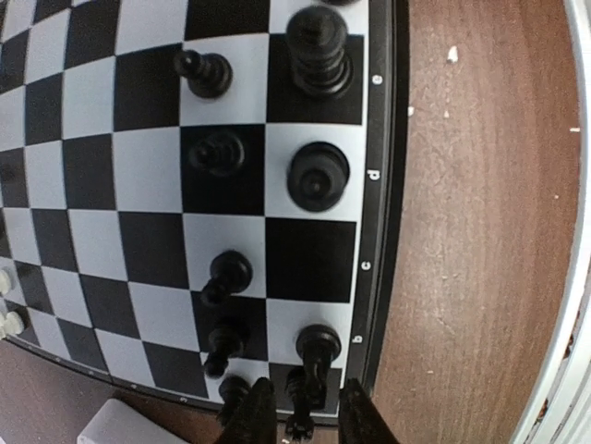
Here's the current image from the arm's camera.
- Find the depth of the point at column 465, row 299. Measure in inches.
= 4.9
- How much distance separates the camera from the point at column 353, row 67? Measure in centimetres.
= 8.6
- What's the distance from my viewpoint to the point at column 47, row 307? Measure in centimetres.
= 13.4
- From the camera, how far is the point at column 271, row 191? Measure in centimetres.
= 10.3
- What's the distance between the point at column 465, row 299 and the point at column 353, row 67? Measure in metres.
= 0.107
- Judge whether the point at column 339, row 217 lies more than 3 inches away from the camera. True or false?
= true
